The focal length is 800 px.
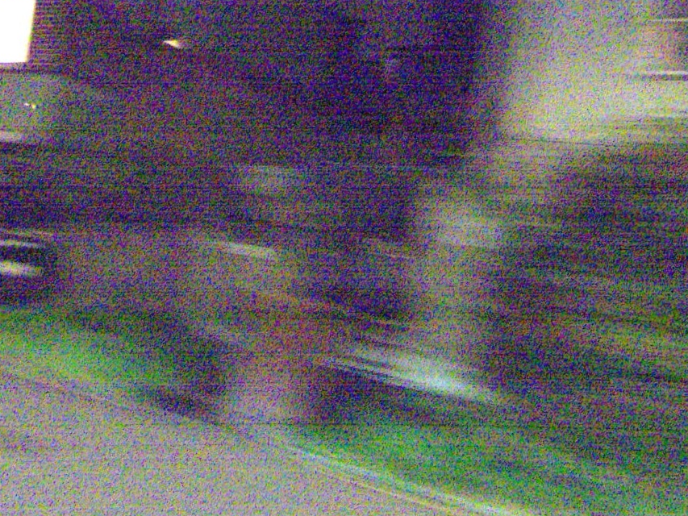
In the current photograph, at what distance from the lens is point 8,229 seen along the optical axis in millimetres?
8065

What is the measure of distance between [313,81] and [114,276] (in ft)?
40.1

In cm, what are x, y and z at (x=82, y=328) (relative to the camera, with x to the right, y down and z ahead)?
(-263, 68, 780)

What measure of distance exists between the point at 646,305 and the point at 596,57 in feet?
15.3

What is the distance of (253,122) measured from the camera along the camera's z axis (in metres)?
8.85

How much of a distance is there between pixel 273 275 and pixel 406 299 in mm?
1640

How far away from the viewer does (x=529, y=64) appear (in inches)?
347

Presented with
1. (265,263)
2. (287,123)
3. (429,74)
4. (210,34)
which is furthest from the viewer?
(429,74)

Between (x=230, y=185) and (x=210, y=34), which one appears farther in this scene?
(x=210, y=34)

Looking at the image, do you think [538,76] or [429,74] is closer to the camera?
[538,76]

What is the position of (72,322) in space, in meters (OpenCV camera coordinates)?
(-2.77, 0.64, 7.92)

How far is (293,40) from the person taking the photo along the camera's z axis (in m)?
18.9

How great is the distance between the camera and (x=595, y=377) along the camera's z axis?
4737 millimetres

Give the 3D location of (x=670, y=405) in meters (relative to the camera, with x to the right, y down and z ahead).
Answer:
(1.72, 0.75, 4.48)

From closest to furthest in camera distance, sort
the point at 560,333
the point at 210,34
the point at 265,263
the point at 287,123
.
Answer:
the point at 560,333 → the point at 265,263 → the point at 287,123 → the point at 210,34

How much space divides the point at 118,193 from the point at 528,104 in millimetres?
4705

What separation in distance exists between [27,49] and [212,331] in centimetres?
716

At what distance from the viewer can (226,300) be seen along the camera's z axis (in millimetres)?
7861

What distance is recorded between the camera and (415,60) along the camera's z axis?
32261 mm

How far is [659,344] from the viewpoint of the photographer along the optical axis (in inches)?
179

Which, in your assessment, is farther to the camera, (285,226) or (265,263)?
(285,226)

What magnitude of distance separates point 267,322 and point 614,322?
6.96ft

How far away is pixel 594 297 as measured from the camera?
16.6ft
